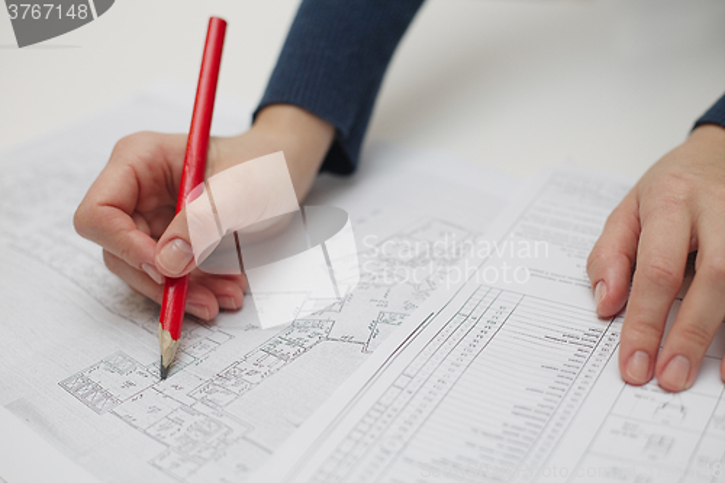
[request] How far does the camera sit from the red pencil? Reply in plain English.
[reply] Measured from the camera, the red pencil is 0.350 meters away.
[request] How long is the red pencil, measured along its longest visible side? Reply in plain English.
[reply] At its longest, the red pencil measures roughly 0.160 meters.
